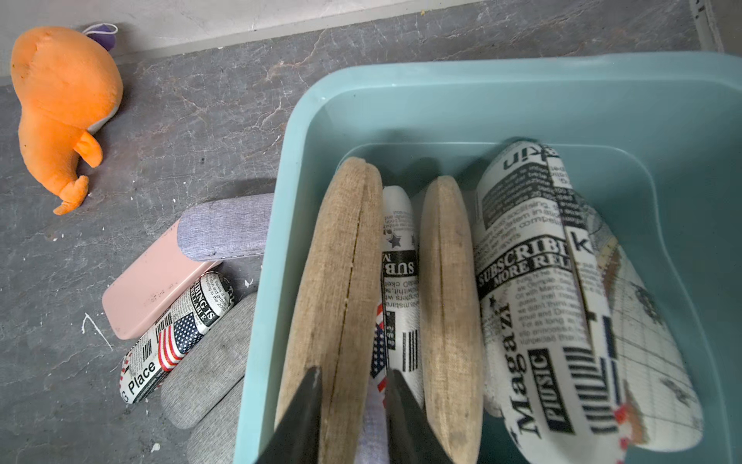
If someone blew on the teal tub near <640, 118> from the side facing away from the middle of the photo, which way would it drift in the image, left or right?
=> left
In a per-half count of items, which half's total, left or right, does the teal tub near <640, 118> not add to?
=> left
